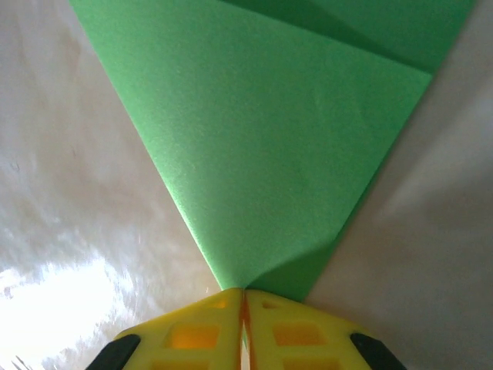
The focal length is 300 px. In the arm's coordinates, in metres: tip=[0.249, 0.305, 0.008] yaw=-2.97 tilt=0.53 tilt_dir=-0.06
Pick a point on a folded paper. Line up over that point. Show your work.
Folded paper: pixel (261, 139)
Going straight down, the gripper lands at: (248, 302)
Gap right in the picture ≈ 0.005 m
Gap up in the picture ≈ 0.052 m
Picture right, in the arm's axes = (cos(yaw), sin(yaw)) = (cos(-2.97), sin(-2.97)) = (-0.985, -0.171)
Picture up, in the arm's axes = (-sin(yaw), cos(yaw)) = (0.171, -0.985)
Move = gap right × picture right + gap up × picture up = 0.005 × (-0.985, -0.171) + 0.052 × (0.171, -0.985) = (0.004, -0.052) m
Target = tip + move = (0.249, 0.305) + (0.004, -0.052) = (0.253, 0.253) m
Length of the move = √(0.004² + (-0.052)²) = 0.052 m
Lined up to begin with (within 0.02 m)? 0.052 ≥ 0.02, so no
